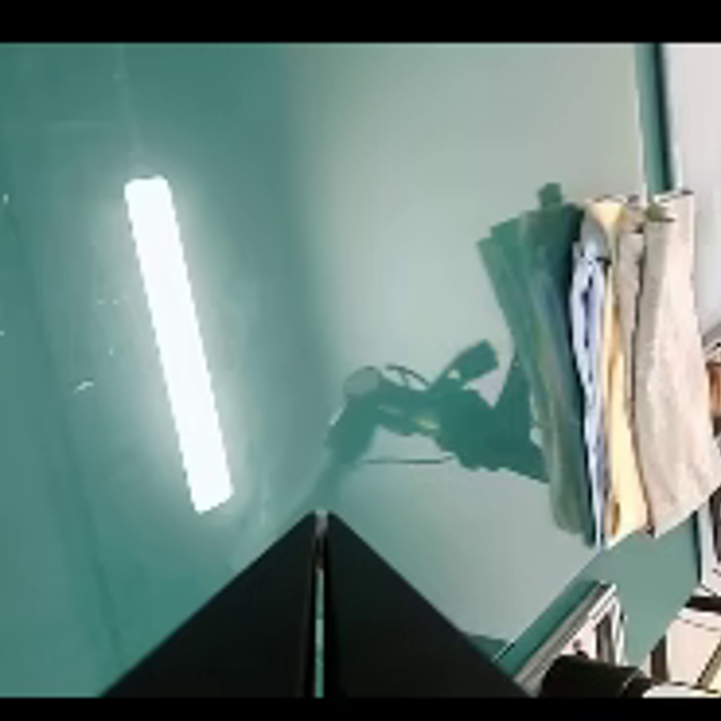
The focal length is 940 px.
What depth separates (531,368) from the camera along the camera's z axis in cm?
77.9

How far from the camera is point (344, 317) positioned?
584 millimetres

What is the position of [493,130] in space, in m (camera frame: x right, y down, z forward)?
(0.101, -0.177, 0.730)

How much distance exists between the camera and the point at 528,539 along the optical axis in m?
0.776

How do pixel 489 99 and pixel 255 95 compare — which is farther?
pixel 489 99

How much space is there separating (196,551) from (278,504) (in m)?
0.065

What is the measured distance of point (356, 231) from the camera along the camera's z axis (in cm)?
59.3

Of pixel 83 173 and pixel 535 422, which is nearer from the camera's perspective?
pixel 83 173

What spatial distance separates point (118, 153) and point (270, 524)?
22.0cm

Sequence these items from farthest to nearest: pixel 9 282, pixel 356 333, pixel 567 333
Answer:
pixel 567 333
pixel 356 333
pixel 9 282

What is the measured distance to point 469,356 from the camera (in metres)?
0.700

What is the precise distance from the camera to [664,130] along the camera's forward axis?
3.312 feet

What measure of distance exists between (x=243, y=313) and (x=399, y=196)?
17.0cm

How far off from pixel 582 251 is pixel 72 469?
1.762 feet

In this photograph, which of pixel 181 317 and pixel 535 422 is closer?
pixel 181 317

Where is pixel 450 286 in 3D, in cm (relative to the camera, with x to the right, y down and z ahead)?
(6.4, -5.3, 68.0)

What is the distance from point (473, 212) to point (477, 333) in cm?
9.0

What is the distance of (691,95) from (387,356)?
64.4 centimetres

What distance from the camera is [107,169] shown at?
0.443 meters

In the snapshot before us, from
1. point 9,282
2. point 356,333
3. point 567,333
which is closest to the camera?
point 9,282

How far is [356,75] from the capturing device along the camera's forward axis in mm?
595

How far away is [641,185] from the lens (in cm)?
96.1

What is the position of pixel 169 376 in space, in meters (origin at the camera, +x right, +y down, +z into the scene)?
(-0.097, 0.008, 0.471)
